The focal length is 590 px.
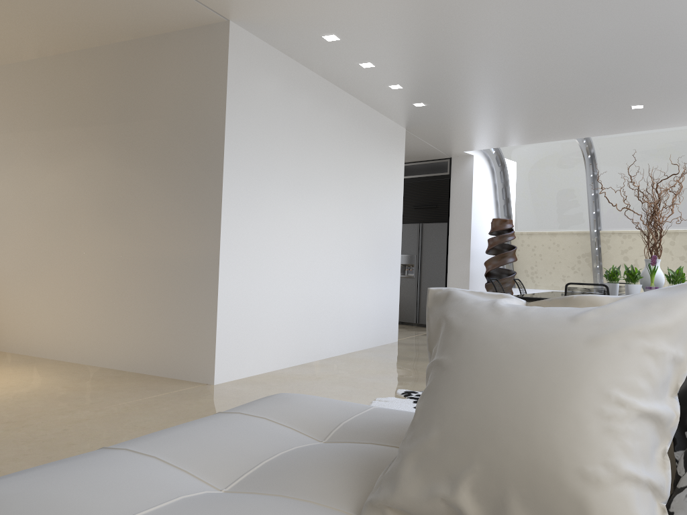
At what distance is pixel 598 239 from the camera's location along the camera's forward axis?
9.61m

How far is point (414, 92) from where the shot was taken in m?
6.45

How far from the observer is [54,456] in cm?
285

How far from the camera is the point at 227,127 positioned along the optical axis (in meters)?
4.75

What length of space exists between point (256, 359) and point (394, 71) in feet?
9.98

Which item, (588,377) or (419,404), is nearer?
(588,377)

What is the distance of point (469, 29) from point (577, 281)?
6372 millimetres

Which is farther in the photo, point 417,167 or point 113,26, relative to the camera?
point 417,167

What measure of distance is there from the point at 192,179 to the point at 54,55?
2.19 metres

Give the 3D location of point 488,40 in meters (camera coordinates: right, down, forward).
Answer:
(1.20, -1.81, 4.95)

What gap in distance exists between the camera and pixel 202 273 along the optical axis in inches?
188

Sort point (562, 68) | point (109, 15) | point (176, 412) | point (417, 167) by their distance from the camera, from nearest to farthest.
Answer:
point (176, 412)
point (109, 15)
point (562, 68)
point (417, 167)

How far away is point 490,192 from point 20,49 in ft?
23.8

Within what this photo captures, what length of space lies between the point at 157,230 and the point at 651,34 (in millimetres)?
4291

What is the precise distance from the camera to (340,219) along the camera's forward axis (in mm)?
6507

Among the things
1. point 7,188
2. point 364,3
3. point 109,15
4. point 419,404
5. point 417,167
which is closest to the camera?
point 419,404

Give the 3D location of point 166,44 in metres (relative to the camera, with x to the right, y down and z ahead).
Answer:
(-1.50, -1.81, 5.05)

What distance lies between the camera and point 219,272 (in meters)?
4.71

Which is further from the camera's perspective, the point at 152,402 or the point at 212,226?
the point at 212,226

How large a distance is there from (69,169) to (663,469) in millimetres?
5668

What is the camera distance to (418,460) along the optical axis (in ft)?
3.53

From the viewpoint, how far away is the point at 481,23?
15.2 feet

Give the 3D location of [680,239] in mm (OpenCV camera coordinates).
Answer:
(4979, -263, 8786)
